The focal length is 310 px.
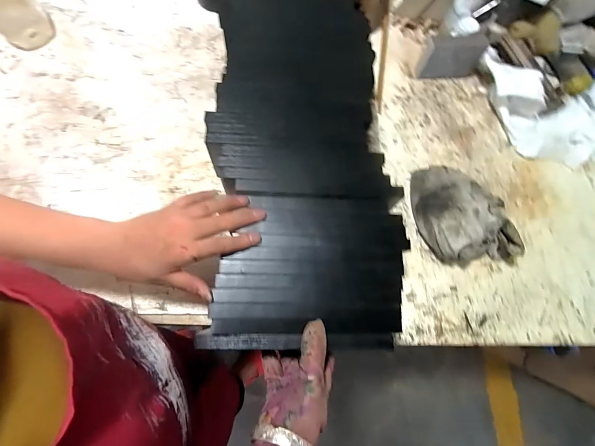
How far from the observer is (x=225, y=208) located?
34.1 centimetres

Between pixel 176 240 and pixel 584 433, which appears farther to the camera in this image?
pixel 584 433

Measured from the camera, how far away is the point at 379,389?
3.952ft

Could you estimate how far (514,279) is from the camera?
0.48 m

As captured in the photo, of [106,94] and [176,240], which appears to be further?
[106,94]

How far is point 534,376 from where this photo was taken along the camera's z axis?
1277mm

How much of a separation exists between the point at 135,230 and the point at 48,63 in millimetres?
415

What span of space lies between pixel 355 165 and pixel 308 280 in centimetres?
16.0

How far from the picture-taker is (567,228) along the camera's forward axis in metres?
0.51

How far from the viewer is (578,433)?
1423 millimetres

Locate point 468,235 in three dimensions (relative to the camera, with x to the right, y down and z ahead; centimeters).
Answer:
(22.9, 1.6, 41.6)

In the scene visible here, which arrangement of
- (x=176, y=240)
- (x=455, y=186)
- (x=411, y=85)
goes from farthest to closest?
1. (x=411, y=85)
2. (x=455, y=186)
3. (x=176, y=240)

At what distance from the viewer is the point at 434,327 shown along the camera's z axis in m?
0.45

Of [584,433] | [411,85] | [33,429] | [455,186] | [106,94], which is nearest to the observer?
[33,429]

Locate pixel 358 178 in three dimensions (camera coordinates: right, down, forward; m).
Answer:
(0.076, -0.056, 0.389)

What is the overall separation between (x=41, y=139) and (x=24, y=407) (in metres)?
0.46

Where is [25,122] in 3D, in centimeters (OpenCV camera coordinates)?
(-41.8, -15.4, 47.7)

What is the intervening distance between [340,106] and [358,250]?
199 millimetres

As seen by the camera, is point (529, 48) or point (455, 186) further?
point (529, 48)

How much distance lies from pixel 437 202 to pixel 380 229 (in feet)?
0.46

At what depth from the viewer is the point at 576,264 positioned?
1.630ft

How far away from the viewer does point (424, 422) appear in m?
1.20

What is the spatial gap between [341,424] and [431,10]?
1299 mm
